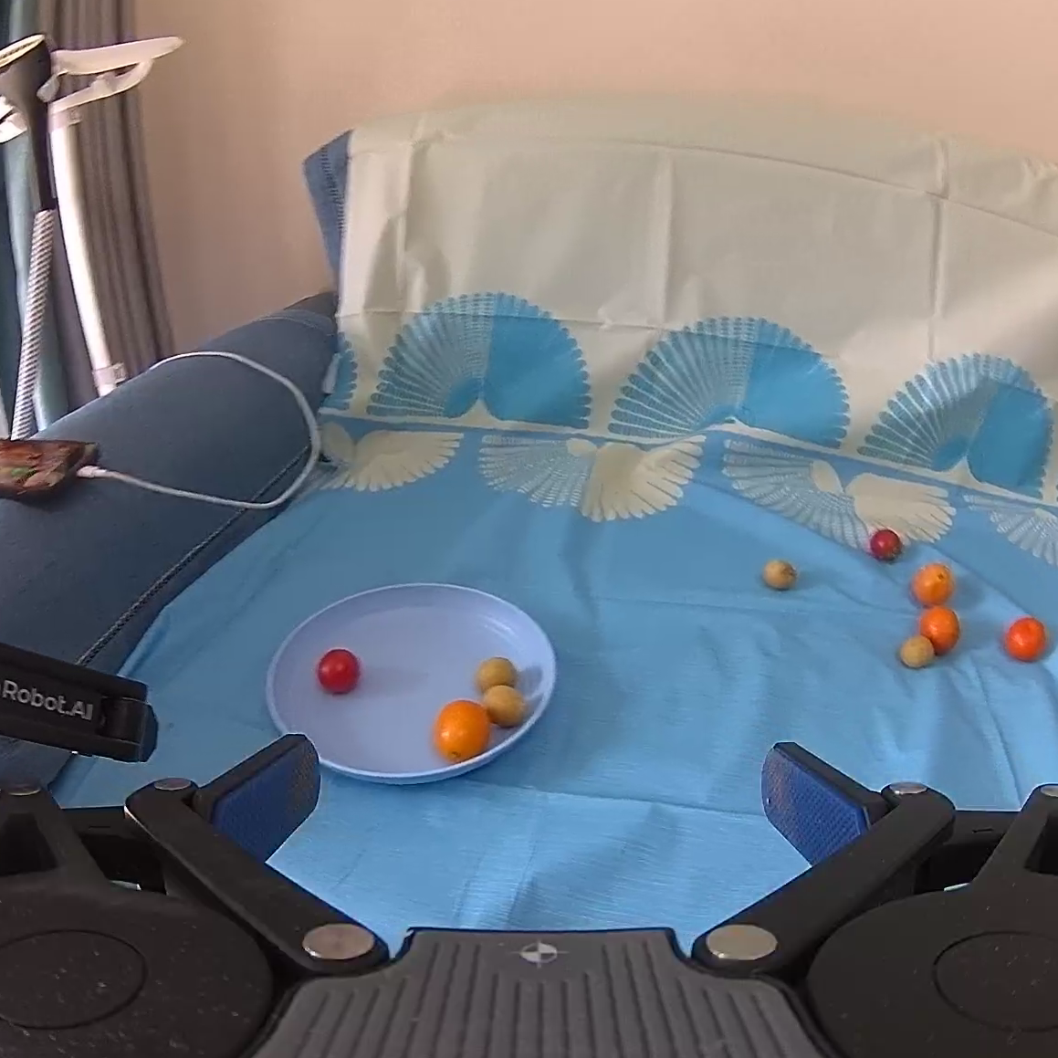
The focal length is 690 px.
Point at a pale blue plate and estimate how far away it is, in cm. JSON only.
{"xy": [376, 630], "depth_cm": 49.4}
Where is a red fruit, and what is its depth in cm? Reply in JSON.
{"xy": [337, 671], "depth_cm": 43.7}
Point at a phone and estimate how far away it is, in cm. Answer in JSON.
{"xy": [17, 468], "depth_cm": 39.9}
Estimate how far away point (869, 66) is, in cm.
59.1
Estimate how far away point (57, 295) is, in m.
0.720
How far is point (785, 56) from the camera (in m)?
0.616
